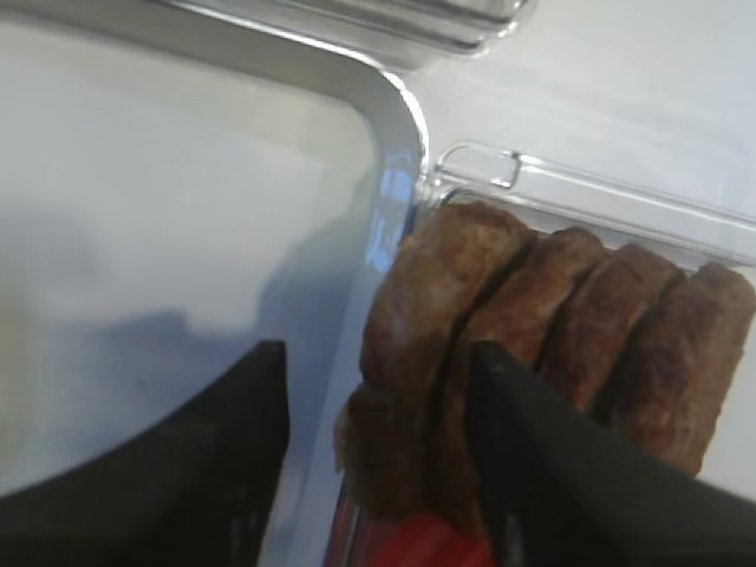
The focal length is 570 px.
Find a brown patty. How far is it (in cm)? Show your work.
Position in the image: (597, 321)
Endpoints: (571, 299), (627, 338)
Span in pixels = √((627 − 571)² + (338 − 299)²) = 68 px
Real span ≈ 1.6 cm
Depth = focal length × real span ÷ span in pixels = 570 × 1.6 ÷ 68 = 13.4 cm
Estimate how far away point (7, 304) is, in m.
0.180
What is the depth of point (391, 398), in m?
0.125
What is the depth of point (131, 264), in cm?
18.4
